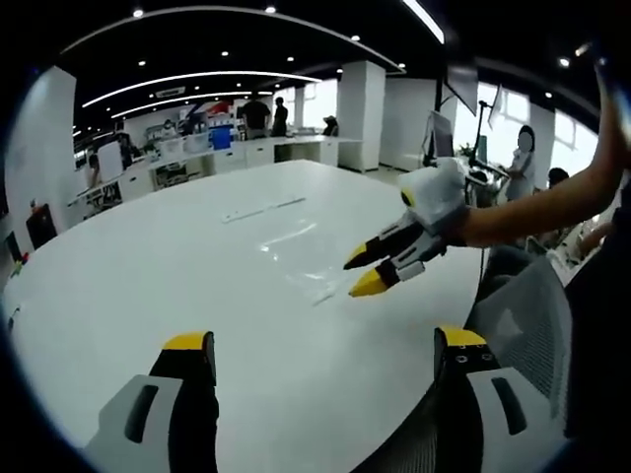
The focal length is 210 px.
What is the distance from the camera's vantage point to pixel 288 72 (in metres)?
4.450

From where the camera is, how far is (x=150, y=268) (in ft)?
1.113

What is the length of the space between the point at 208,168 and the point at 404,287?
2.718 meters

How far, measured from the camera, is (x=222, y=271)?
364 millimetres

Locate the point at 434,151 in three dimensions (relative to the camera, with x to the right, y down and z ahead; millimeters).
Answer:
(532, -409, 823)

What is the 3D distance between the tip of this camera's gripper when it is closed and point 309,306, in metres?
0.197

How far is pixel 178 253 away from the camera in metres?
0.396

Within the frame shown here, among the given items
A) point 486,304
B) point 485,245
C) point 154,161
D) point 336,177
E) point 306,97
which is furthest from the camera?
point 306,97

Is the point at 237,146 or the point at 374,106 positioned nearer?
the point at 237,146

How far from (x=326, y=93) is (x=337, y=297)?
6237 mm

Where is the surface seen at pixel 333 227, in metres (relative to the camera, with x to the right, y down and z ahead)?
(0.031, -0.028, 0.541)

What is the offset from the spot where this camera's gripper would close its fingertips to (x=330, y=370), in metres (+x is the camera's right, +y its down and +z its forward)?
(0.014, 0.113, 0.098)

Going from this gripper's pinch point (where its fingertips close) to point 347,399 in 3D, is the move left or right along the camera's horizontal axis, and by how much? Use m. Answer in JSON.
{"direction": "right", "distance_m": 0.032}

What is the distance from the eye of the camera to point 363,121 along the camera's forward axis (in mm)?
3868

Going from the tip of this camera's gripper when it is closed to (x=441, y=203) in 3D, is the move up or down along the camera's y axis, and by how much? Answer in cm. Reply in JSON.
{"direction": "up", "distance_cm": 8.8}

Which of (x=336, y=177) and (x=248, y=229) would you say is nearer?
(x=248, y=229)

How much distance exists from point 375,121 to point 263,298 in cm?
477.4

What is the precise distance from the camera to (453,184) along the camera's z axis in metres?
0.188

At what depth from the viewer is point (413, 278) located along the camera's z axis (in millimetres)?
378

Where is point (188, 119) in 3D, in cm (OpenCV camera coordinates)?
(-370.7, -330.1, 426.9)

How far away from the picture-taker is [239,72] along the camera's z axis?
371.4 cm

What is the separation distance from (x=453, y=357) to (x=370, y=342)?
0.692 feet

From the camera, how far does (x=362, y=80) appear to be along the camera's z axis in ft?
11.269

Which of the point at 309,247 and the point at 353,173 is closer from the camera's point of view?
the point at 309,247

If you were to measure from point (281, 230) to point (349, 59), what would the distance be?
490.9 cm

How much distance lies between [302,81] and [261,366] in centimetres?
712.3

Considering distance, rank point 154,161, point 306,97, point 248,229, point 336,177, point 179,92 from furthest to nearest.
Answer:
point 306,97, point 179,92, point 154,161, point 336,177, point 248,229
